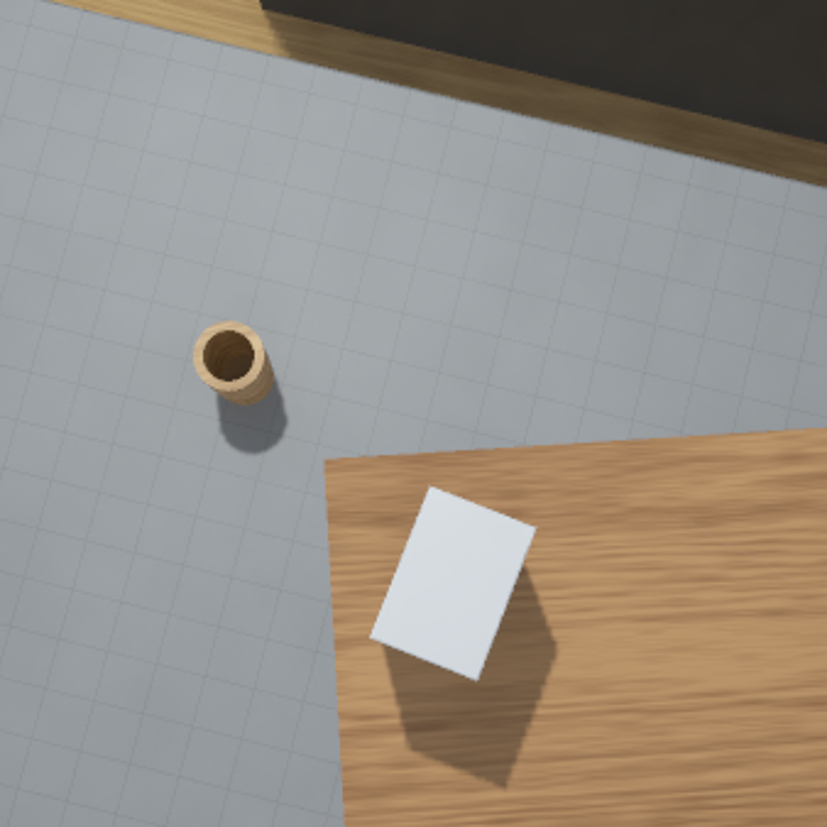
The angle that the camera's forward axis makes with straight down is 8 degrees.
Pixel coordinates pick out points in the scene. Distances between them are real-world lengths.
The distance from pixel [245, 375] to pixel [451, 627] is 15 cm.
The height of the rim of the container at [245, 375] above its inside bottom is 5 cm.
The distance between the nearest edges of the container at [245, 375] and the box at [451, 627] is 9 cm.
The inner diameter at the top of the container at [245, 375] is 2 cm.
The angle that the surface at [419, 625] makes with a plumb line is 90 degrees.
